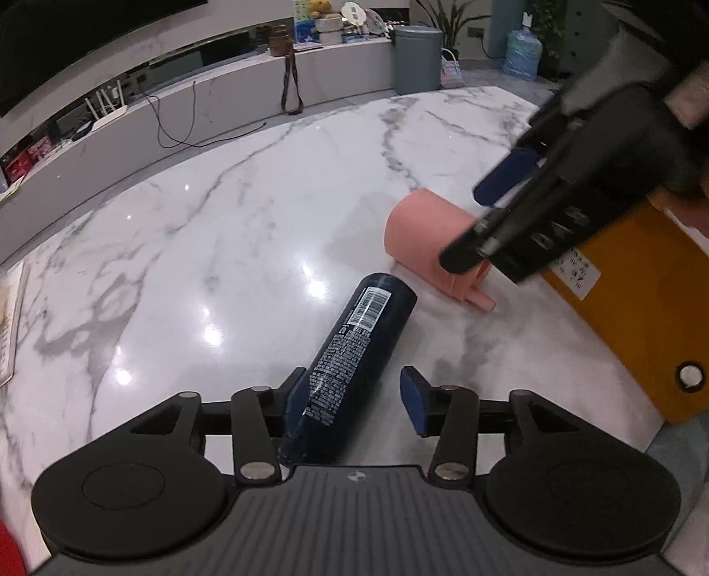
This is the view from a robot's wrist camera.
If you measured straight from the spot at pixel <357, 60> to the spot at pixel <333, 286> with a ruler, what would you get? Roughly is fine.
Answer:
Measured in 3D, the distance from the spot at pixel <357, 60> to the spot at pixel <333, 286> is 169 centimeters.
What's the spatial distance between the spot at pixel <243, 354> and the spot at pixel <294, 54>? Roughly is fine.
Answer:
The real-world distance between the spot at pixel <243, 354> and the spot at pixel <294, 54> is approximately 161 centimeters.
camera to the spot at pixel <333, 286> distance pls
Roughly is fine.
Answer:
From the lens, the spot at pixel <333, 286> is about 26 centimeters away.
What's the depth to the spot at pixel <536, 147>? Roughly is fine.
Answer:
The camera sees the spot at pixel <536, 147> at a depth of 16 centimeters.
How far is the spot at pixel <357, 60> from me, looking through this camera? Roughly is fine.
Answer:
Along the camera's viewing axis, the spot at pixel <357, 60> is 142 centimeters out.
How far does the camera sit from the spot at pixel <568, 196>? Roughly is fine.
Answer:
The spot at pixel <568, 196> sits 8 centimeters from the camera.
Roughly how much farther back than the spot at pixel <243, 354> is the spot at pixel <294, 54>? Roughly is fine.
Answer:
Measured from the camera, the spot at pixel <294, 54> sits behind the spot at pixel <243, 354> by 105 centimeters.
